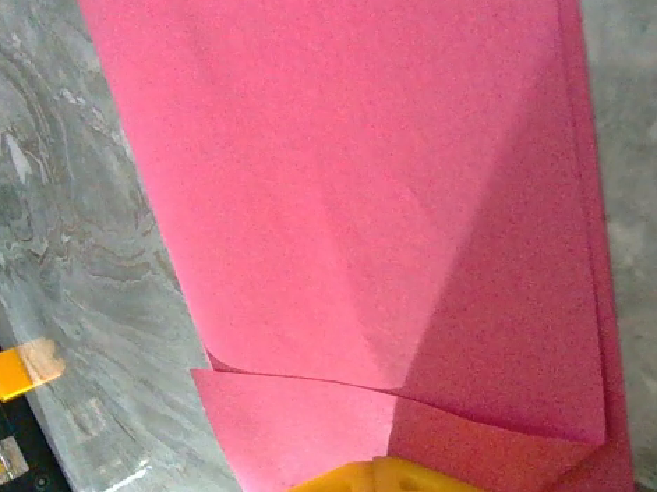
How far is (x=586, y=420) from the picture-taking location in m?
0.057

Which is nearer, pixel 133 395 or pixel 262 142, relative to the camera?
pixel 262 142

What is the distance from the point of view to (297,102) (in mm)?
77

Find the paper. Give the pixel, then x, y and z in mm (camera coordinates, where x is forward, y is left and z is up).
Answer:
(342, 183), at (76, -2, 9)

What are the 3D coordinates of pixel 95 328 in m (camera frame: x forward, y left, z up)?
(0.208, 0.087, -0.031)

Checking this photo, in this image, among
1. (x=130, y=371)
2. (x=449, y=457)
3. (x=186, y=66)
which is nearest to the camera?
(x=449, y=457)

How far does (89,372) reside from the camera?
9.62 inches

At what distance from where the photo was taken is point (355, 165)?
0.073 meters

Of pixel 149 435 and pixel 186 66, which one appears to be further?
pixel 149 435

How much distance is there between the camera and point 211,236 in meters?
0.110

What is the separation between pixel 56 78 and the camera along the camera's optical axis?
0.150m

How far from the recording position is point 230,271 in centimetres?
10.9

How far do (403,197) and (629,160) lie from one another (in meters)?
0.028

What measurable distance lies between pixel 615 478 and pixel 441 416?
0.024 metres

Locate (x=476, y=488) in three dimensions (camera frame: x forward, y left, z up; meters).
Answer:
(0.074, -0.021, -0.035)

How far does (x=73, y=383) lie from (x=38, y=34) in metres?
0.194

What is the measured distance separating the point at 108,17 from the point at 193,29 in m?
0.032

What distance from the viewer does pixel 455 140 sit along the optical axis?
0.060m
